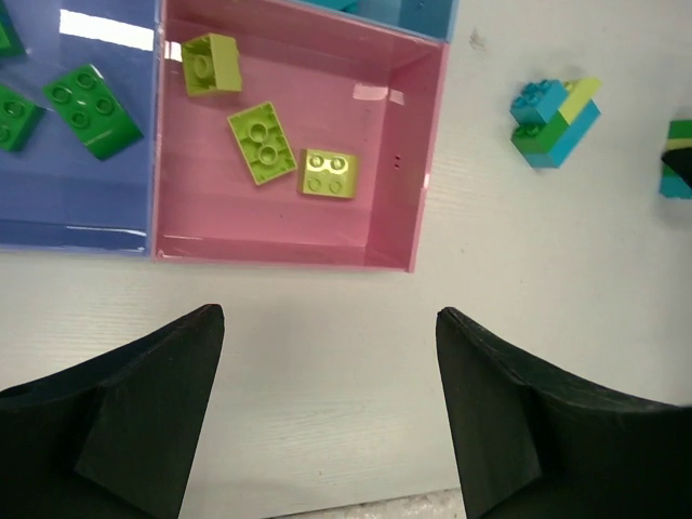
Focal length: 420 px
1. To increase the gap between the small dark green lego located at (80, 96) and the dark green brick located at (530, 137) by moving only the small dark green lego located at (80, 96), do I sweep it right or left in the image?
Left
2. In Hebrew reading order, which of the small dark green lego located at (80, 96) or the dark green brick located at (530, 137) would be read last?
The small dark green lego
